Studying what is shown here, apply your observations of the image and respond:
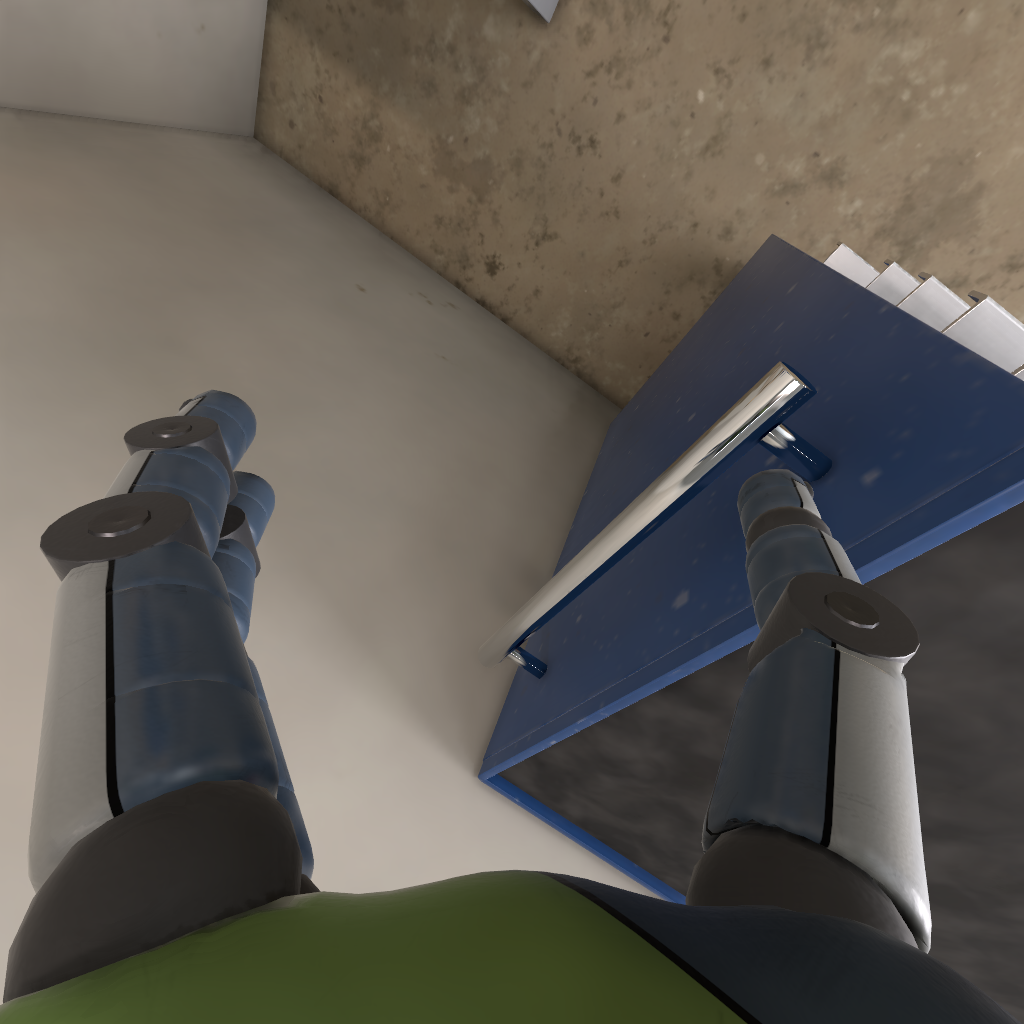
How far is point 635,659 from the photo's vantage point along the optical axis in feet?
1.004

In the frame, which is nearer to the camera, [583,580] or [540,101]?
[583,580]

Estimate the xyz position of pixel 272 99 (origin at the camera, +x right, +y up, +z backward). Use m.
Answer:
(-0.554, 0.954, -1.041)

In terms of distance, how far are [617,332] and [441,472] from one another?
65.3 cm

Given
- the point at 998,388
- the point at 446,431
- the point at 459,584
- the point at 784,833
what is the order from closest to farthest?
1. the point at 784,833
2. the point at 998,388
3. the point at 459,584
4. the point at 446,431

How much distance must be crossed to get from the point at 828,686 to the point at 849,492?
0.676 feet

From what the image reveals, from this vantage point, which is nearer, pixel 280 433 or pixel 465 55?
pixel 280 433

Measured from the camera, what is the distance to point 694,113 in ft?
2.720

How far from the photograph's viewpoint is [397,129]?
99.4 cm

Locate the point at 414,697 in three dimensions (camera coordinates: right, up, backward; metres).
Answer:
(-0.098, -0.186, -0.452)

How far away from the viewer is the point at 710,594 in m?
0.276

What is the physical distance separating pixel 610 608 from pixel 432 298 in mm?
901

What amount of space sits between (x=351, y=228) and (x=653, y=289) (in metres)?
0.713

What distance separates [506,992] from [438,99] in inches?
50.59

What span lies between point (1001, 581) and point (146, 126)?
1.395m

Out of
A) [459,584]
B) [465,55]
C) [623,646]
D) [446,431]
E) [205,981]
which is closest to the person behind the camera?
[205,981]

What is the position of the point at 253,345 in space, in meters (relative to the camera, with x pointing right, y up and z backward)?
(-0.373, 0.241, -0.650)

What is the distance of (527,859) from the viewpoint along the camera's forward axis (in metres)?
0.411

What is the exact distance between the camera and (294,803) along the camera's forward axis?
0.063 meters

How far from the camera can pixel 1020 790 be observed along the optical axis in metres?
0.241

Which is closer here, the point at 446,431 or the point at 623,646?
the point at 623,646

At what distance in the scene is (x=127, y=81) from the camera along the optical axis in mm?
820

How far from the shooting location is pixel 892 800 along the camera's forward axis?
0.170 feet
